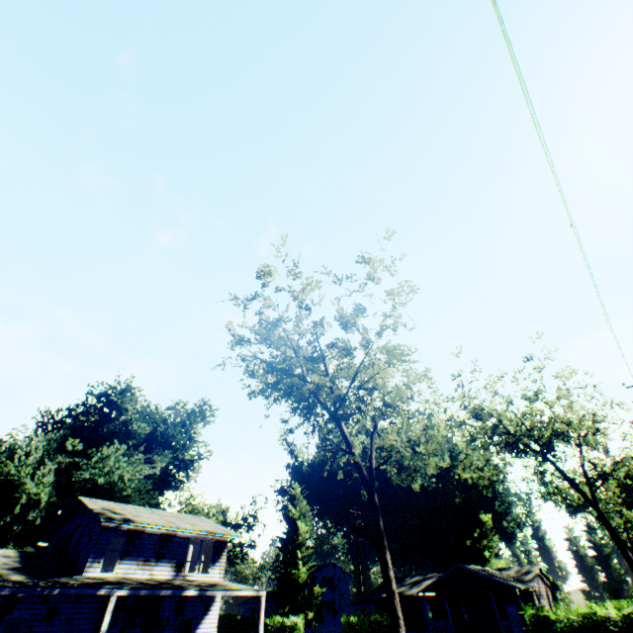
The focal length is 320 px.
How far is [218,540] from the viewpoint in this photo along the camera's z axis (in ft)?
85.1

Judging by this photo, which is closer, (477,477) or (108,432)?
(108,432)

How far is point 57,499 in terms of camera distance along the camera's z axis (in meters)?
35.5

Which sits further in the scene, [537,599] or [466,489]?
[466,489]

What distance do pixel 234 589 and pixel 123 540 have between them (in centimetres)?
836

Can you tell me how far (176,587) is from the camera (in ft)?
59.2

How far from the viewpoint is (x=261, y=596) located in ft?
70.8

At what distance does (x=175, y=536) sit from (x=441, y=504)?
160ft

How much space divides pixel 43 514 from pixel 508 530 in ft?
256

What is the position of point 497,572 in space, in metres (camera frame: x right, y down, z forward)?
(21.58, 30.57, 37.84)

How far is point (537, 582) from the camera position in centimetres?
3662

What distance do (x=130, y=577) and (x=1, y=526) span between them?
25497mm

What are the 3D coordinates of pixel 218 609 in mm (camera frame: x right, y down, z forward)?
(-7346, 21890, 23625)

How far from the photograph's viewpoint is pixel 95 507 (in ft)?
72.7

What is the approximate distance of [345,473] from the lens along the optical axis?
2388 inches

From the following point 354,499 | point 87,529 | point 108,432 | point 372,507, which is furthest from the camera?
point 354,499

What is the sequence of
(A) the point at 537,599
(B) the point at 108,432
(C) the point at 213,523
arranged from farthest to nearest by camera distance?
(B) the point at 108,432 → (A) the point at 537,599 → (C) the point at 213,523

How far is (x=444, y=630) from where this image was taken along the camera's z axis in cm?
3575

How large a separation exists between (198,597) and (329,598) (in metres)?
49.3

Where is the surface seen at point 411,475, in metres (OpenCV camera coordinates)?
(5.88, 9.78, 19.50)

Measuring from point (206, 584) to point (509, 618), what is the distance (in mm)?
34063

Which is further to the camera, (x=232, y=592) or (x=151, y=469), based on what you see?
(x=151, y=469)

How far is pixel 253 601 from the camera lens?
60.9 meters
